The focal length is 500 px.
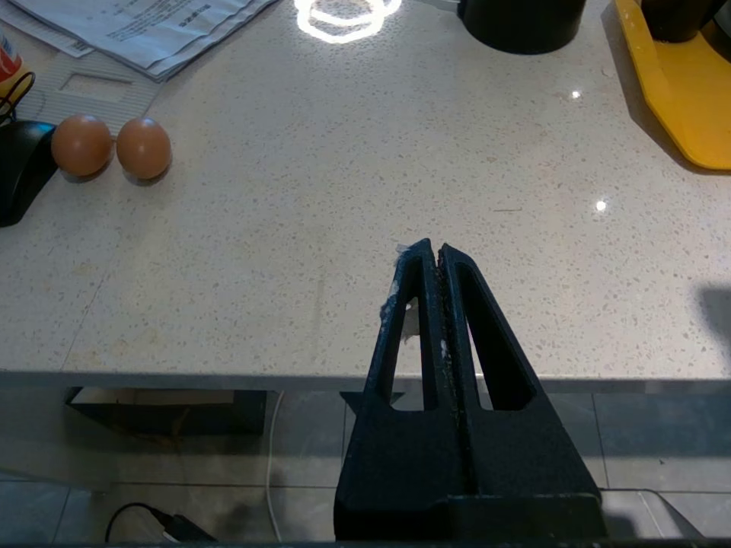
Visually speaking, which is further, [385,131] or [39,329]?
[385,131]

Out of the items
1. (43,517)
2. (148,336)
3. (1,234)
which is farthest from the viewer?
(43,517)

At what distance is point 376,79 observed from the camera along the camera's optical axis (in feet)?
1.709

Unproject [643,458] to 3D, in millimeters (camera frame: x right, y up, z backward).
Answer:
(648, -430, -1089)

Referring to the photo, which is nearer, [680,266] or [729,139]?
[680,266]

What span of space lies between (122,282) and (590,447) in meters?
1.081

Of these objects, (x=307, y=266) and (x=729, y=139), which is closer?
(x=307, y=266)

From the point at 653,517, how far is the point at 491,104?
1.014 meters

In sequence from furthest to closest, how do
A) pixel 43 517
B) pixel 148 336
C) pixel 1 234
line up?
pixel 43 517 > pixel 1 234 > pixel 148 336

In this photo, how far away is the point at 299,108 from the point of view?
19.84 inches

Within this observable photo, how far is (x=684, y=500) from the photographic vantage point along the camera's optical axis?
1035 millimetres

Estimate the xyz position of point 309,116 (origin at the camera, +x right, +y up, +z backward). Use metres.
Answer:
(-0.055, 0.158, -0.497)

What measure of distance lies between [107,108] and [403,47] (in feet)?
1.041

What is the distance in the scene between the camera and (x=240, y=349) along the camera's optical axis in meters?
0.378

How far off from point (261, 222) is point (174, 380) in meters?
0.148

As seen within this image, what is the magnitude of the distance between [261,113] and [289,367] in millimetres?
273

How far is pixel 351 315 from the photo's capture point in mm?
385

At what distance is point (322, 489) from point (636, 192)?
2.963ft

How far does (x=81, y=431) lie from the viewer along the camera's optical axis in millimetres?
992

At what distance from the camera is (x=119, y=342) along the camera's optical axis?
1.276 feet

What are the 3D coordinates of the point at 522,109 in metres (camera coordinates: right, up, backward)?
(0.162, 0.169, -0.492)

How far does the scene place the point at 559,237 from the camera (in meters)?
0.414

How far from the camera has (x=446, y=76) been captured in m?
0.520
